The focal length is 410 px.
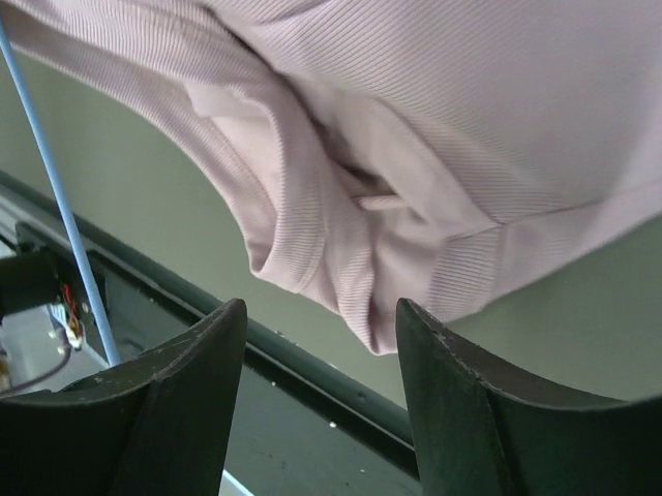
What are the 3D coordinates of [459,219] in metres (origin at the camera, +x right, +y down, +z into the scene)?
(0.055, -0.014, 0.172)

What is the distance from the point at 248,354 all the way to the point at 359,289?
0.458ft

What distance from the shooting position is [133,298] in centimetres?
38.0

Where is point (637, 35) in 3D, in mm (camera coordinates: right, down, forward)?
(99, -69, 129)

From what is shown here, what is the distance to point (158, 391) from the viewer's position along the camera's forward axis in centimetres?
7.1

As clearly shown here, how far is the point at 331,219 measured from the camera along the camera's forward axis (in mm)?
192

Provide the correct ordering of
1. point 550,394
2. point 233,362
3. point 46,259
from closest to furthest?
point 550,394, point 233,362, point 46,259

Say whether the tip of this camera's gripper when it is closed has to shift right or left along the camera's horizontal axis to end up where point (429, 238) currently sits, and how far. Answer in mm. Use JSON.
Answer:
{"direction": "right", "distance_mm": 51}

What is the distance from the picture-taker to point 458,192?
164mm

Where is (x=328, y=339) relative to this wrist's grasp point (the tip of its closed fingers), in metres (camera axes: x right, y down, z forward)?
(0.002, 0.034, 0.102)

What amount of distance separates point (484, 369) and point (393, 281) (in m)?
0.129

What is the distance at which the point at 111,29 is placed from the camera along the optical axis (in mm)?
161

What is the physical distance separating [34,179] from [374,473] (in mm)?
475

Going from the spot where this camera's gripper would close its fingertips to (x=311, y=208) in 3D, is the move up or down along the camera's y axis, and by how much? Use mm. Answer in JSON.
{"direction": "up", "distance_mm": 40}

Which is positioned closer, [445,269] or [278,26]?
[278,26]

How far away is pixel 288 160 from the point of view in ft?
0.557

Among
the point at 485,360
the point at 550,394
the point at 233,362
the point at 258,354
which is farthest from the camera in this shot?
the point at 258,354

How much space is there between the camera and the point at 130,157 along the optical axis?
0.330 meters

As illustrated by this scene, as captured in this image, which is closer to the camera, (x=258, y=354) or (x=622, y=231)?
(x=622, y=231)

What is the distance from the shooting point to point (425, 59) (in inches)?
5.21

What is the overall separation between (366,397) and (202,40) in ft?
0.700

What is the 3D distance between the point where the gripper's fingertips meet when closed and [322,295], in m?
0.066

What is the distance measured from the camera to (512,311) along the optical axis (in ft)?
0.594

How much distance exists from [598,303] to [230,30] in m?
0.184

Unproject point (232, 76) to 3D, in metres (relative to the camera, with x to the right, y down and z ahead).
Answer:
(-0.040, -0.072, 0.165)

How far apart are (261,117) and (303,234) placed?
5.4cm

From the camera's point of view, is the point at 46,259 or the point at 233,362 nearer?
the point at 233,362
